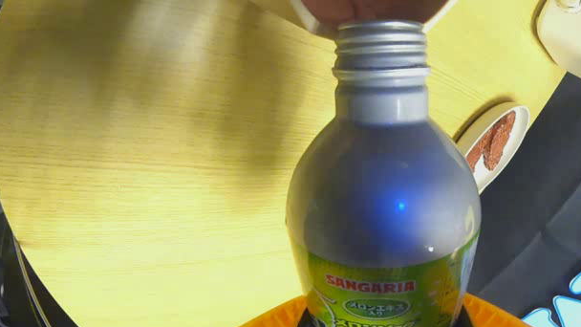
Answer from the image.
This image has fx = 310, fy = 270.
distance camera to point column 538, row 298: 49.5 centimeters
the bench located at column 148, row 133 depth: 21.6 centimeters
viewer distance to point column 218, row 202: 27.5 centimeters
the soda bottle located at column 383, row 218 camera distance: 7.5 centimeters
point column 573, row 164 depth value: 46.8 centimeters
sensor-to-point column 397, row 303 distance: 8.2 centimeters
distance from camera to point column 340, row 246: 8.1 centimeters
